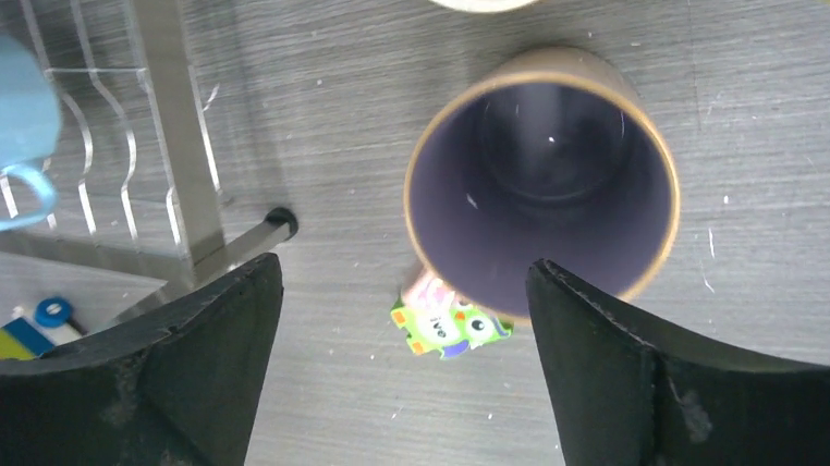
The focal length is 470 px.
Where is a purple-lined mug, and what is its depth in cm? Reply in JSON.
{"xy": [541, 180], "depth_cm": 26.0}
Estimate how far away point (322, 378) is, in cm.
37.9
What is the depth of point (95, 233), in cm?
39.5
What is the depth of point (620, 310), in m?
0.099
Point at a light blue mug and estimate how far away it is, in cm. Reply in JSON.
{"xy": [9, 114], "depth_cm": 26.4}
